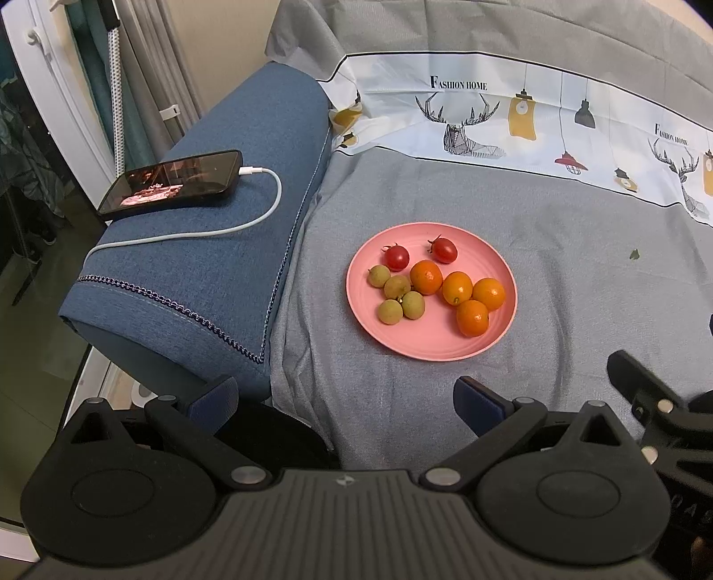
Looking at this photo, what's the depth of the spot at (334, 268)? Answer in a sentence. -> It's about 40.6 cm away.
Looking at this photo, what's the depth of the spot at (567, 291)? Answer in a sentence. -> It's about 36.6 cm away.
Looking at this photo, what's the depth of the spot at (372, 149)? Answer in a sentence. -> It's about 57.3 cm away.
